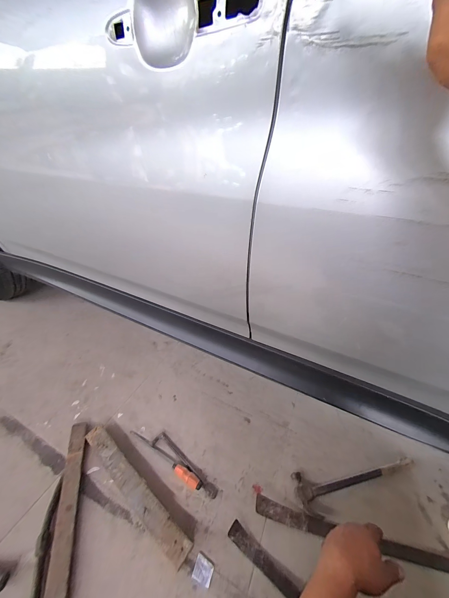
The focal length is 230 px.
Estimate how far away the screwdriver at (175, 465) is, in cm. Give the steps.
Edge pixels: (135, 431), (198, 490)
Real size across the view ≈ 27.7 cm
Size in the image = √((198 − 135)² + (490 − 431)²) = 86 px
Distance = focal length × real size / size in the image = 230 × 27.7 / 86 = 74.1 cm
